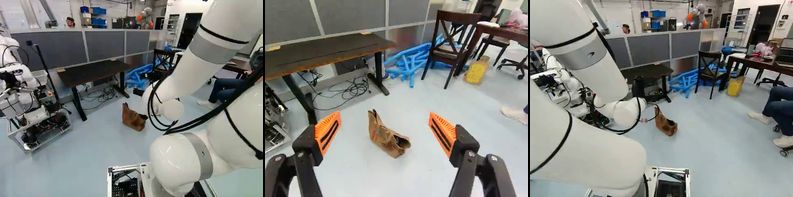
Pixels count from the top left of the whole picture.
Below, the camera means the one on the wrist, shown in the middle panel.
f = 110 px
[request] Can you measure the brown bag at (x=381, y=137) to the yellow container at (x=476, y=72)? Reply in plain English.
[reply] ~1.66 metres
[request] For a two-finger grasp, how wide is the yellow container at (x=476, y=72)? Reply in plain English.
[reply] About 0.24 metres, judging by the image.
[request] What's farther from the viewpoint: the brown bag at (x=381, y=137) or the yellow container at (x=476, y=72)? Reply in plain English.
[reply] Probably the yellow container.
